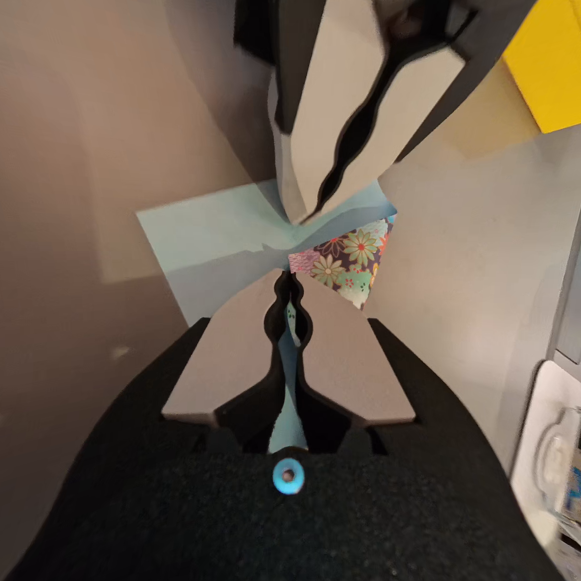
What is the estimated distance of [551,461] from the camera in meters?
0.33

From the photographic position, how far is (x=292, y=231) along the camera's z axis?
0.518ft

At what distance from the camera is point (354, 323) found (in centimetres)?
9.2

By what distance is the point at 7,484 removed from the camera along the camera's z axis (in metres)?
0.10

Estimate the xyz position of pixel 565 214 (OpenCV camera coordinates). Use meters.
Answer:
(0.354, -0.096, 0.337)

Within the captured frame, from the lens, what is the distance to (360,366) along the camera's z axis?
7.5 centimetres

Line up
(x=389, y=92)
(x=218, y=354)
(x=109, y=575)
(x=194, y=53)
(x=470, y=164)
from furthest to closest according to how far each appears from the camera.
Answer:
(x=470, y=164), (x=194, y=53), (x=389, y=92), (x=218, y=354), (x=109, y=575)

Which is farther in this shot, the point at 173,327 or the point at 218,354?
the point at 173,327

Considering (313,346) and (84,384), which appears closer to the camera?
(313,346)

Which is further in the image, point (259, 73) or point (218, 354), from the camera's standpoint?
point (259, 73)

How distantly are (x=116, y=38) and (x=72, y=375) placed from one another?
0.479 ft

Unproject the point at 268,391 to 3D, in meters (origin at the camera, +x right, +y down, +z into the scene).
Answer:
(-0.006, 0.027, 0.069)

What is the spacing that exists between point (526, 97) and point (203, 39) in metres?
0.32

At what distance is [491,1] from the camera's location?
0.08 m

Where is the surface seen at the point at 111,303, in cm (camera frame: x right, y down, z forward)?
(-8.1, 0.7, 11.7)

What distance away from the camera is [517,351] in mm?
294

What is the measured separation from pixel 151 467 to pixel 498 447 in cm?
37.2

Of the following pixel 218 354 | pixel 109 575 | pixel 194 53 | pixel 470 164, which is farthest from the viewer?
pixel 470 164

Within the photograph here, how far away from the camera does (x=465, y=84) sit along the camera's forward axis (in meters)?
0.11

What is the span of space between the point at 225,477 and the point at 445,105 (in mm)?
150

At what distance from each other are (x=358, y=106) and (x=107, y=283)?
0.418 feet

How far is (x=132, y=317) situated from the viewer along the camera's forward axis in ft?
0.40

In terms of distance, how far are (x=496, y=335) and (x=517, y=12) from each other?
10.64 inches
